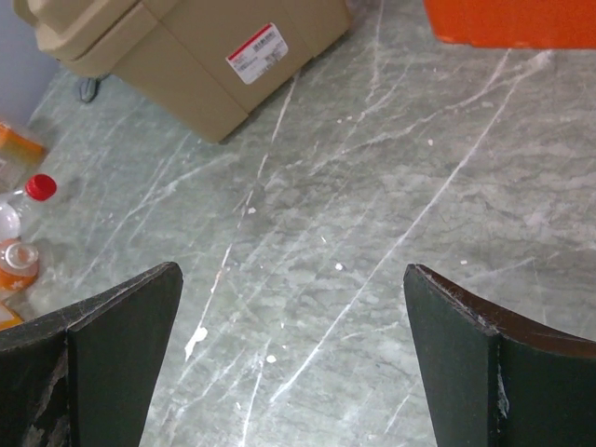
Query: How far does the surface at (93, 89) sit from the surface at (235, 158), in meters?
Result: ~0.323 metres.
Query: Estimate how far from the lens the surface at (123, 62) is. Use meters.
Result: ~0.318 metres.
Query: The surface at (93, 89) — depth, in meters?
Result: ~0.609 metres.
